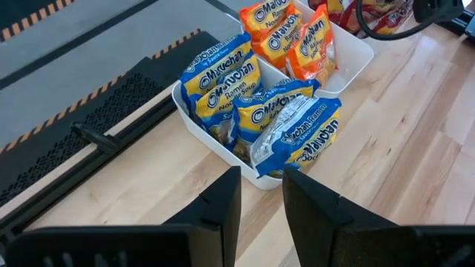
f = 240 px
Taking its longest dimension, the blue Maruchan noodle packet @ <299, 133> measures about 5 inches.
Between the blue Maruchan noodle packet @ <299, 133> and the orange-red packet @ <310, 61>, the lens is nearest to the blue Maruchan noodle packet.
